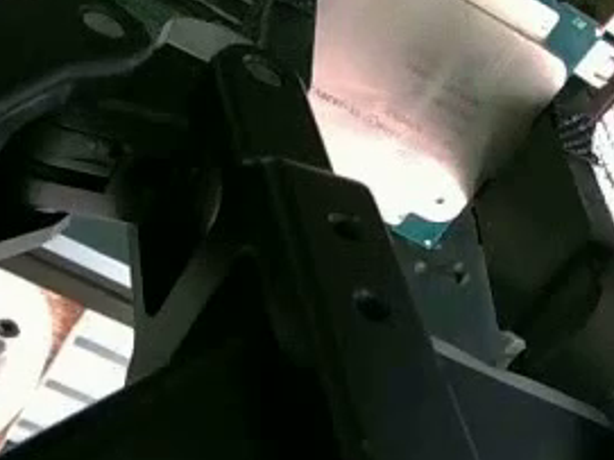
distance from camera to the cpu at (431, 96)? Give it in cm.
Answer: 14.6 centimeters
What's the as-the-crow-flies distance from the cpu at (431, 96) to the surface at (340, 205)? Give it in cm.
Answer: 6.3 centimeters
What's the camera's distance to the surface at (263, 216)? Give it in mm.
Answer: 87 millimeters
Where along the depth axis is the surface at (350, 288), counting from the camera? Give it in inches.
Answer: 3.1 inches
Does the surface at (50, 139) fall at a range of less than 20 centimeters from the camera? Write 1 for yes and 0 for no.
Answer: 1
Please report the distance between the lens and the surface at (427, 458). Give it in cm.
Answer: 6.7 centimeters
